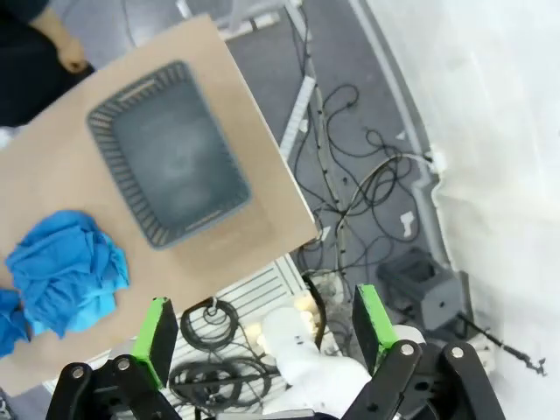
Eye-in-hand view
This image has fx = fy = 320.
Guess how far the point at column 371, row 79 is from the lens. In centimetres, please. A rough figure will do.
I'd say 159 centimetres.
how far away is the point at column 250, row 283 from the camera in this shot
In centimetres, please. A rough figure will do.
The depth is 91 centimetres.
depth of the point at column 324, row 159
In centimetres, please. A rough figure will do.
162 centimetres, roughly.
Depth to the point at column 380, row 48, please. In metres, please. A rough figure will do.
1.54 metres.
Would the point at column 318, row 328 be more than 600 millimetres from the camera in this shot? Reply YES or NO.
YES.
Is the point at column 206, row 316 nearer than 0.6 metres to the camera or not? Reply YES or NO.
NO.
